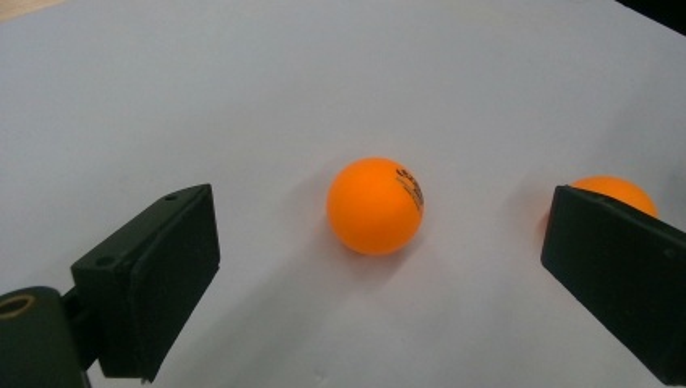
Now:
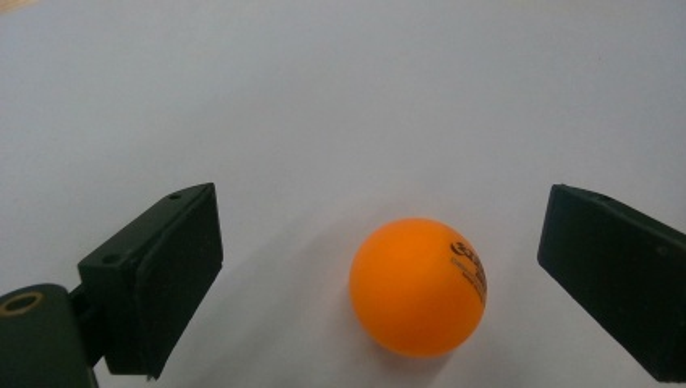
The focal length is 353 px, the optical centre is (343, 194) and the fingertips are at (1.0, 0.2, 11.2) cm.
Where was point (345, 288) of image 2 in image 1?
[324, 216]
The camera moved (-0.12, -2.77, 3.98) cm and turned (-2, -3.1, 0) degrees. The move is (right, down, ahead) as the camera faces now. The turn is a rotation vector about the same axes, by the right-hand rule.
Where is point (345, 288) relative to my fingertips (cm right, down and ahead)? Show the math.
Match in image 1: (324, 216)
Lens distortion: small
With the camera's turn undone = (324, 216) rotated by (2, 3.1, 0) degrees = (343, 204)
Disparity in y = 204 - 288 = -84 px
Pixels from centre = 204 - 194 = 10 px
Depth = (focal length * move down - pixels from centre * move ahead) / disparity = (353 * (-2.77) - 10 * 3.98) / (-84) = (-977.81 - 39.8) / (-84) = -1017.61 / (-84) = 12.1 cm
Right of the camera = (x - centre x) * depth / focal length = (345 - 343) * 12.1 / 353 = 0.1 cm
Down from the camera = (y - centre y) * depth / focal length = (288 - 194) * 12.1 / 353 = 3.2 cm
Offset = (right, down, depth) - fingertips = (0.1, 3.2, 12.1) - (1.0, 0.2, 11.2) = (-0.9, 3.0, 0.9) cm
Between the fingers? no
